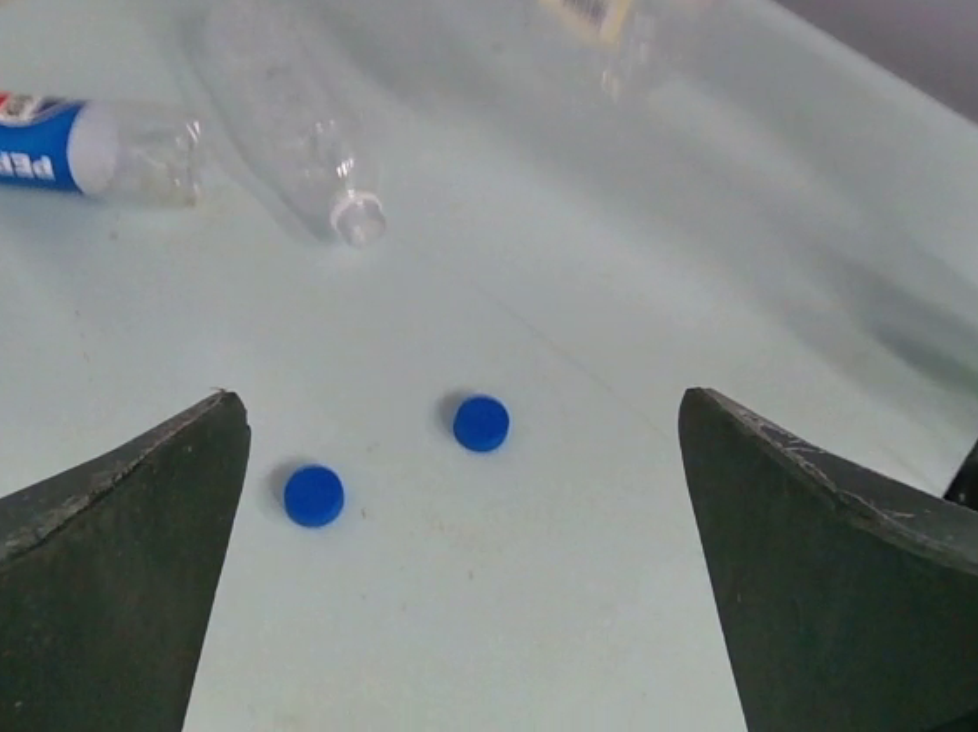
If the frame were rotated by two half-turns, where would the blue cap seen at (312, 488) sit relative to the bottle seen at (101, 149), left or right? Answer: right
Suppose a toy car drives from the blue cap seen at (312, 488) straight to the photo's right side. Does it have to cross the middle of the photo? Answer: yes
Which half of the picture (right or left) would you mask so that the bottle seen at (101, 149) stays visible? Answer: right
